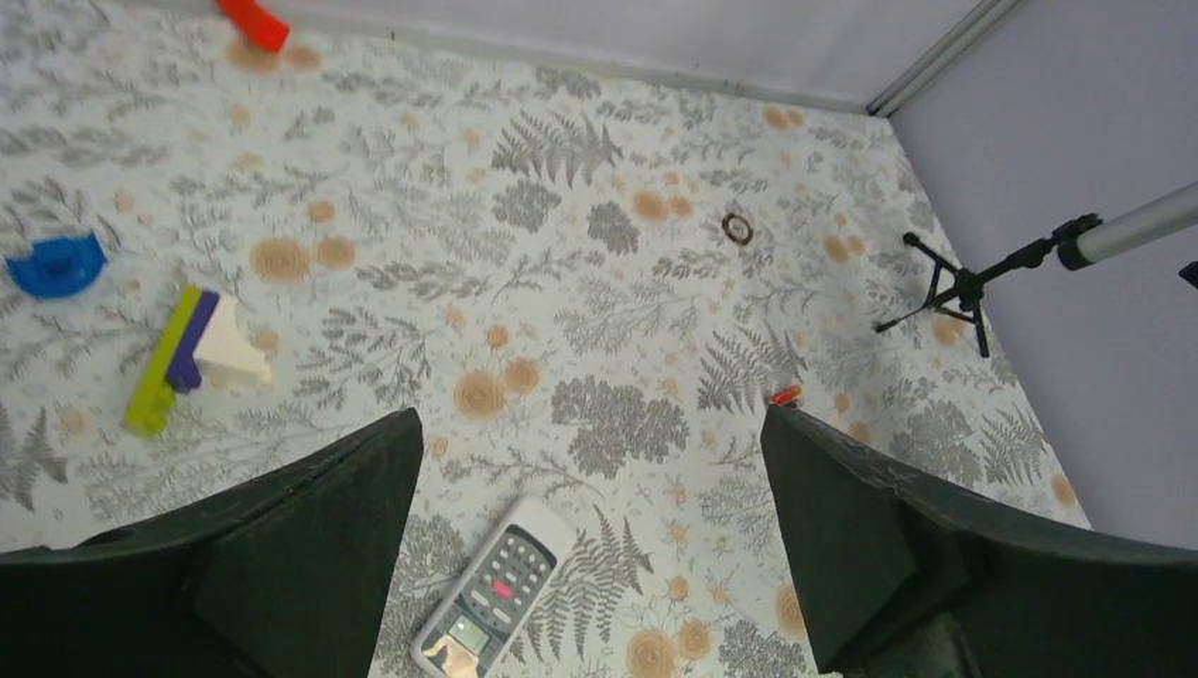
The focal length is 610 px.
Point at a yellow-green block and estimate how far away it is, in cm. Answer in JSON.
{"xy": [151, 403], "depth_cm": 35.9}
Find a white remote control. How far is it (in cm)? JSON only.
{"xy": [472, 627], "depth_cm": 39.7}
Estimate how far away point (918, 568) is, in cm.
8.0
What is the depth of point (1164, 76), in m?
0.672
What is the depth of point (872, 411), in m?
0.660
